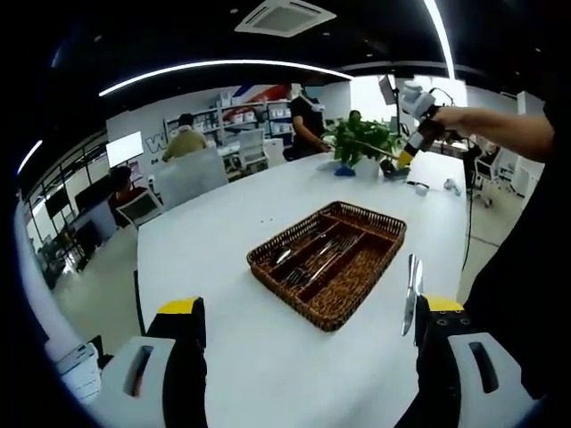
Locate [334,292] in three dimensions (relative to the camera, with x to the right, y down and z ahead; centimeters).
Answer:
(6.2, 14.9, 36.0)

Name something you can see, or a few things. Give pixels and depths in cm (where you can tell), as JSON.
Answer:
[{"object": "potted plant", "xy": [361, 143], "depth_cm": 78.0}, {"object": "wicker basket", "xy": [328, 260]}]

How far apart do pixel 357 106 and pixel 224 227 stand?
5.801 m

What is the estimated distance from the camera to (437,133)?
0.879ft

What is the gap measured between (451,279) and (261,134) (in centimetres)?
292.5

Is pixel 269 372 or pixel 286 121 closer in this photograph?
pixel 269 372

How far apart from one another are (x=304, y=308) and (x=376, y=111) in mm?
5703

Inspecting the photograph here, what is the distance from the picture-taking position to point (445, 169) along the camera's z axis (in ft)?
3.430

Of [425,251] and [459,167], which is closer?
[425,251]

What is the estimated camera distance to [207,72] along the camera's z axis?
10.237ft

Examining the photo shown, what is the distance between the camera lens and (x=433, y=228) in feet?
1.646

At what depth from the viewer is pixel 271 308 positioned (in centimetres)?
34.3

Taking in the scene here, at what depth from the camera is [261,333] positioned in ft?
0.955

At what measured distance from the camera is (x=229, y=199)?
87.1 centimetres

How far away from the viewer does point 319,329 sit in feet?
0.961

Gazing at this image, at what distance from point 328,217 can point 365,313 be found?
0.293 meters

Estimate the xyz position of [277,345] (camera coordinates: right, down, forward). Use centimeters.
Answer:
(-4.6, 21.6, 27.0)

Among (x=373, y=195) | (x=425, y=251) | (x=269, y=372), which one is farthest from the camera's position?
(x=373, y=195)
